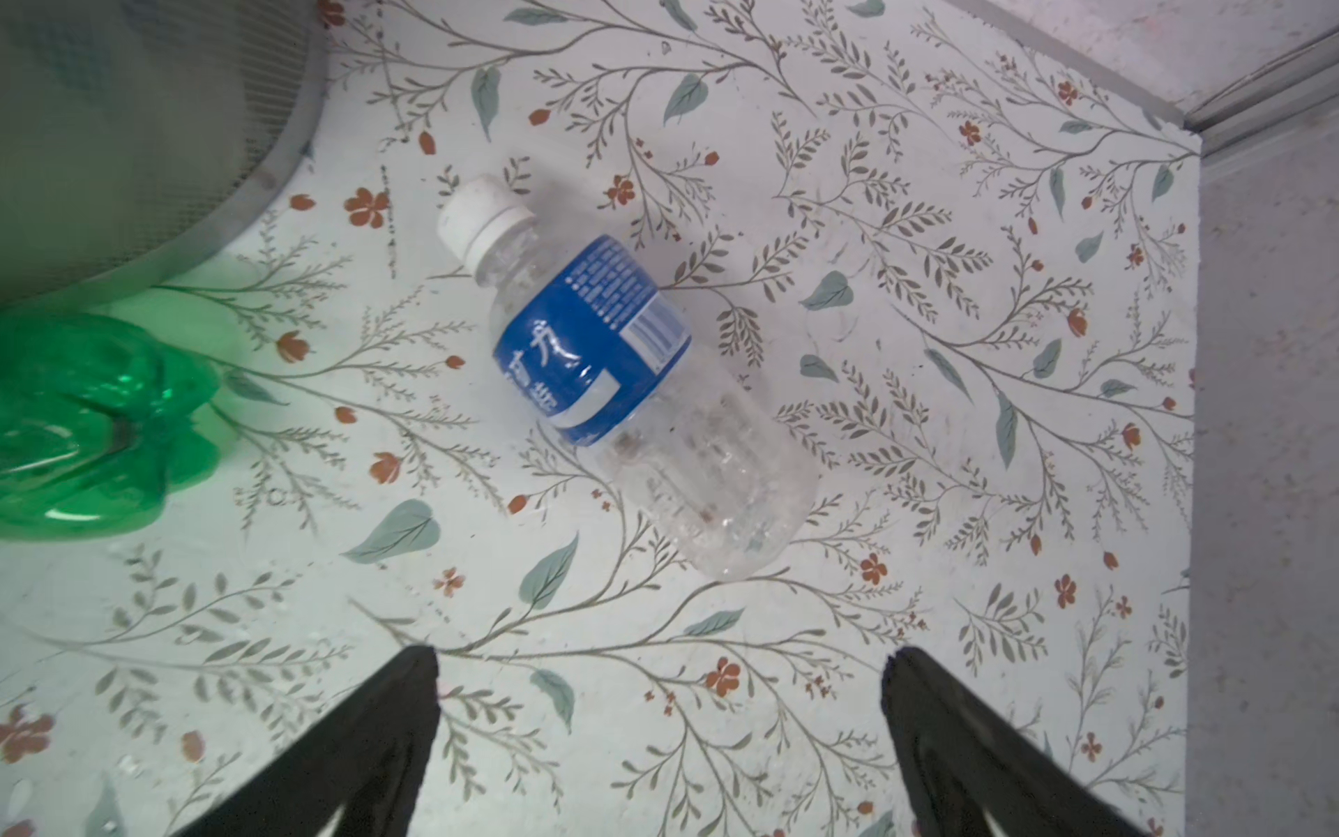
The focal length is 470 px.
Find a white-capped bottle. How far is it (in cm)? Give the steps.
Pixel: (597, 353)
Endpoints: (556, 429), (681, 313)
Apparent size = sqrt((681 - 556)**2 + (429 - 313)**2) = 171 px
True size ~ 5.8 cm
Distance = focal length * true size / apparent size = 470 * 5.8 / 171 = 15.9 cm
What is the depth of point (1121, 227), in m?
0.311
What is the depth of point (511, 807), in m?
0.187
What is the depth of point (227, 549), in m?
0.172
